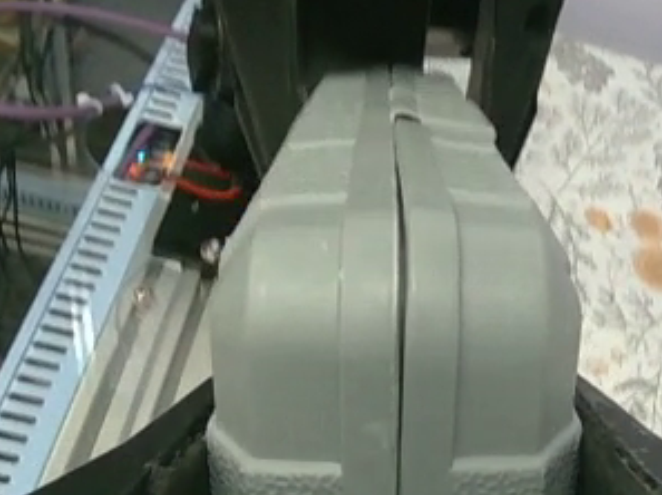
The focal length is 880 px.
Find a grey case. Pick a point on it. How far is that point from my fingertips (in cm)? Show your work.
Where the fingertips would meet: pixel (398, 389), depth: about 14.9 cm
Grey case: pixel (397, 319), depth: about 10.2 cm
Forward = object depth - fingertip depth = 10.2 - 14.9 = -4.7 cm
Right of the fingertips: about 0.0 cm
Down from the fingertips: about -1.4 cm
Distance = sqrt(forward^2 + right^2 + down^2) = sqrt((-4.7)^2 + 0.0^2 + (-1.4)^2) = 4.9 cm
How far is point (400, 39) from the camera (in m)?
0.23
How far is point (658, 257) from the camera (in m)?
0.61
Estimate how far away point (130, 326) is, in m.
0.48
